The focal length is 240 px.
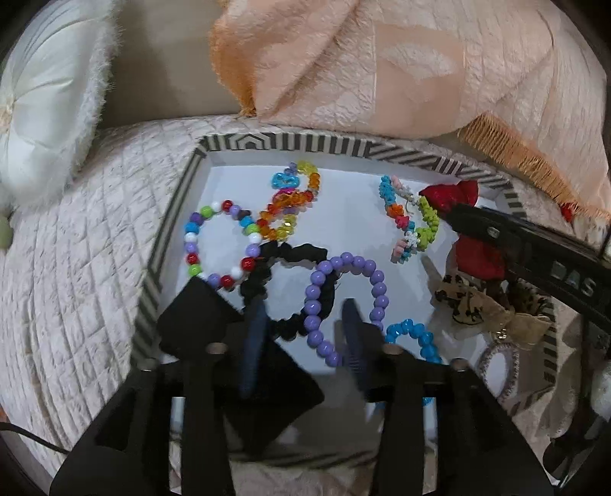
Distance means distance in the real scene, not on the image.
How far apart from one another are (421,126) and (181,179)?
0.249 metres

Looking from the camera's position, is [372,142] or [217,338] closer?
[217,338]

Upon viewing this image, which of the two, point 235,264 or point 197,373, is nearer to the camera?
point 197,373

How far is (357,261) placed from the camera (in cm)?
15.6

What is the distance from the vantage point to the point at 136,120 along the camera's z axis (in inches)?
11.27

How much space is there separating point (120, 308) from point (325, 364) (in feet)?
0.534

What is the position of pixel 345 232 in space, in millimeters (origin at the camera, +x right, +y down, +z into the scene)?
(33, -13, 176)

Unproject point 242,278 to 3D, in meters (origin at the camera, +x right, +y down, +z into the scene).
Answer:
(-0.040, 0.019, 0.155)

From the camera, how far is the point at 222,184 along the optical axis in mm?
192

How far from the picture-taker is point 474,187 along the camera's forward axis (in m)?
0.178

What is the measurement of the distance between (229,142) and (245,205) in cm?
6.0

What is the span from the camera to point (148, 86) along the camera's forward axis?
238 millimetres

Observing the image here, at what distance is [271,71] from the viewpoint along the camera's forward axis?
19.9 cm

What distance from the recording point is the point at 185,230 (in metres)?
0.162

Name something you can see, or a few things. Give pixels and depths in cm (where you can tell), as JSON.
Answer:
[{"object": "leopard bow", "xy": [470, 305], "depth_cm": 12.4}, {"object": "peach fringed blanket", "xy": [382, 69], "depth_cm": 18.2}, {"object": "blue bracelet", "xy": [412, 332]}, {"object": "white cushion", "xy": [42, 115]}, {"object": "striped-rimmed tray", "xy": [306, 143], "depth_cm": 18.4}, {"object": "purple bead bracelet", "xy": [312, 305]}]

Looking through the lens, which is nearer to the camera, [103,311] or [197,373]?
[197,373]

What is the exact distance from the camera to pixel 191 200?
170mm

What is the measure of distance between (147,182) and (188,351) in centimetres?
18.9
